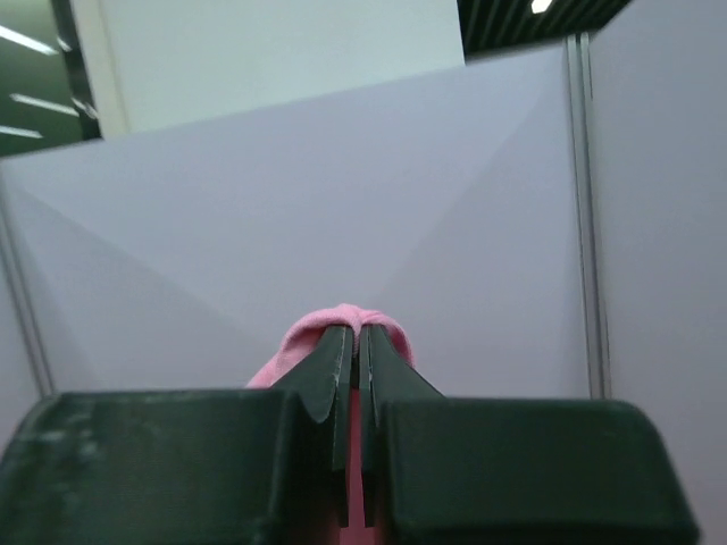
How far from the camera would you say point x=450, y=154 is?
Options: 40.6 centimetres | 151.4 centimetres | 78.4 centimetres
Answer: 78.4 centimetres
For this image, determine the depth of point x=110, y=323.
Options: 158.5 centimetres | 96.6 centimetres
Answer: 96.6 centimetres
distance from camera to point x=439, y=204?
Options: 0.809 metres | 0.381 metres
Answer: 0.809 metres
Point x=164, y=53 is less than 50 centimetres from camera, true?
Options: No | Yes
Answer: No
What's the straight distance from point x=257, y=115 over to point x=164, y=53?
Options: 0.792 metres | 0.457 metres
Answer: 0.457 metres
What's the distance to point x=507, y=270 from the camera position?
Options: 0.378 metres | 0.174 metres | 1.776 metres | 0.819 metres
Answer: 0.819 metres
